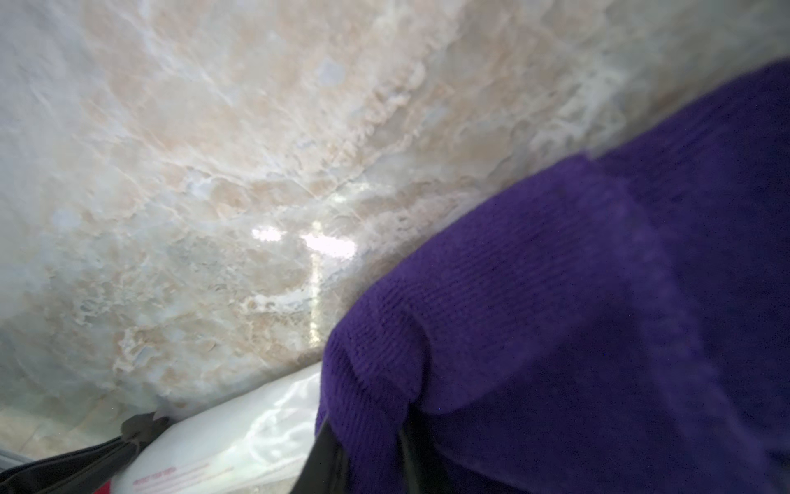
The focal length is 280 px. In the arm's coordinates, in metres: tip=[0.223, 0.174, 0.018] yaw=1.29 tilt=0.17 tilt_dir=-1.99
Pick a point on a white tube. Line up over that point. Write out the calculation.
White tube: pixel (242, 445)
Where the gripper would land: (388, 377)
Offset right in the picture ≈ -0.056 m
Offset up in the picture ≈ -0.030 m
Picture right, in the arm's axes = (cos(yaw), sin(yaw)) = (cos(1.29), sin(1.29)) = (0.277, 0.961)
Picture up, in the arm's axes = (-sin(yaw), cos(yaw)) = (-0.961, 0.277)
Move = offset right × picture right + offset up × picture up = -0.056 × (0.277, 0.961) + (-0.030) × (-0.961, 0.277) = (0.013, -0.062) m
New position = tip + move = (0.223, 0.174) + (0.013, -0.062) = (0.236, 0.112) m
Distance to move = √(0.013² + (-0.062)²) = 0.063 m
Lined up before the move (within 0.02 m)? 0.063 ≥ 0.02, so no
